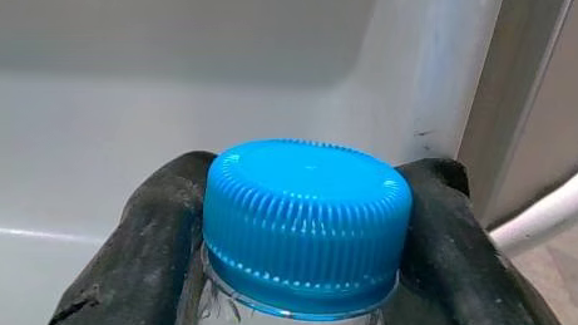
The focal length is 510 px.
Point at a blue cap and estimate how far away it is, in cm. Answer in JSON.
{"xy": [305, 217], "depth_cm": 6.5}
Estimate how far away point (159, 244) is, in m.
0.067
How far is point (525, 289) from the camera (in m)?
0.061
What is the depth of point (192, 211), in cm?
7.5
